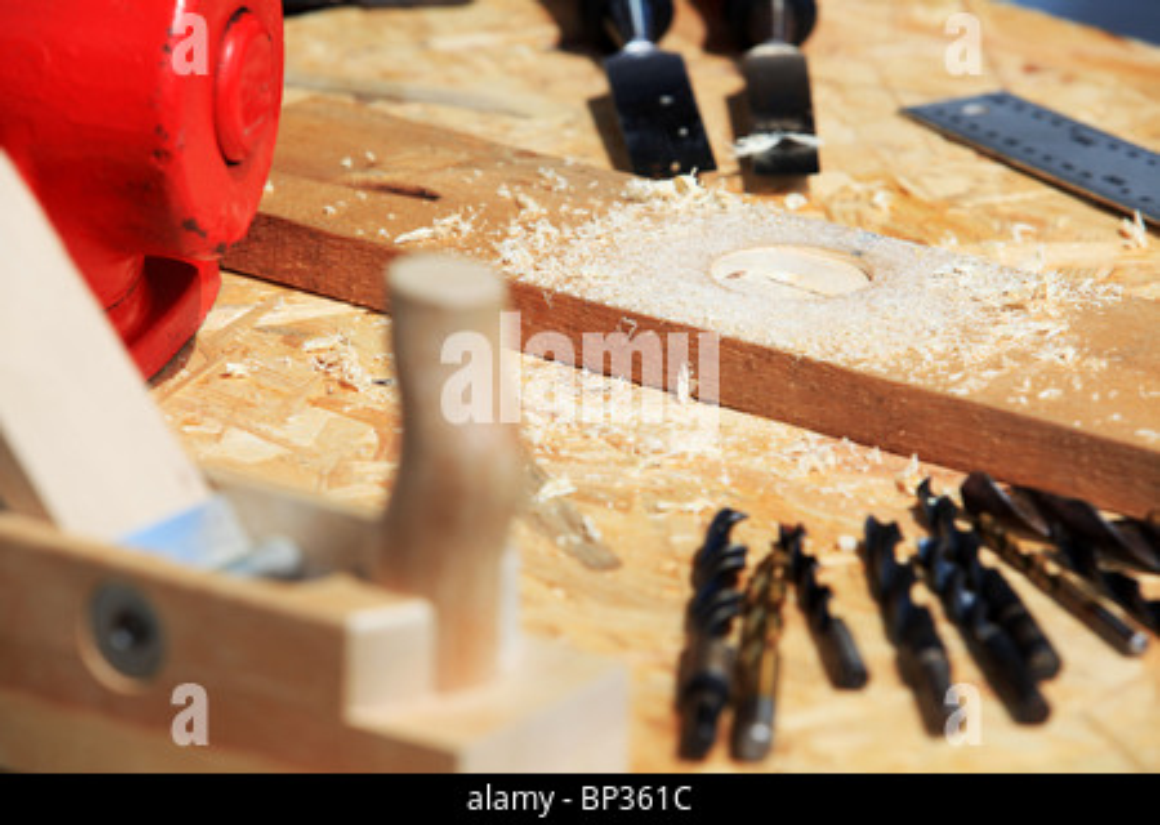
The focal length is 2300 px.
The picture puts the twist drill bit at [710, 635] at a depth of 0.56m.
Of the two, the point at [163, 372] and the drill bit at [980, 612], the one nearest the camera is the drill bit at [980, 612].
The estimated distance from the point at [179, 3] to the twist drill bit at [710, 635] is 0.22m.
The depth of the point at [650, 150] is 0.86m.
